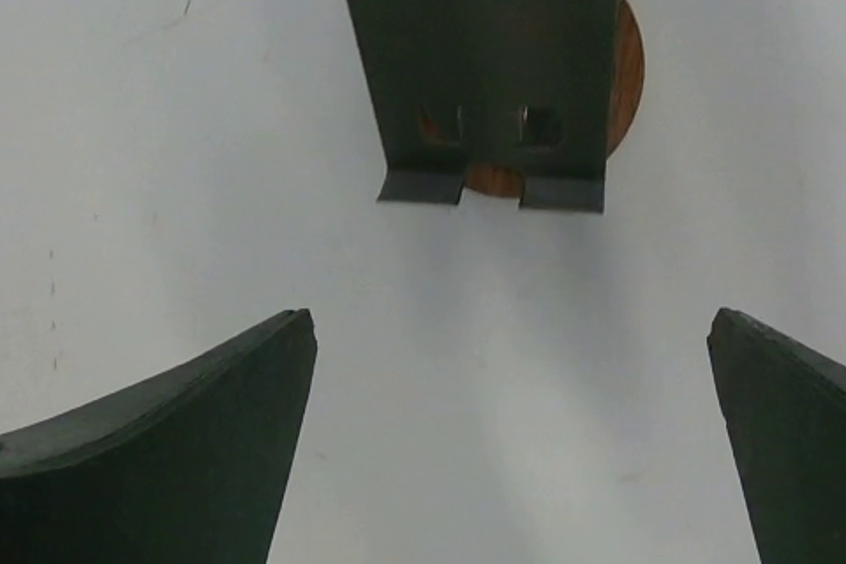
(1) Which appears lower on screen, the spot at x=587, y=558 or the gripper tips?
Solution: The spot at x=587, y=558.
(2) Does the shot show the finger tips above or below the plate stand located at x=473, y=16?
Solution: Below.
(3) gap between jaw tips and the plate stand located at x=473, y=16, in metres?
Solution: 0.075 metres.
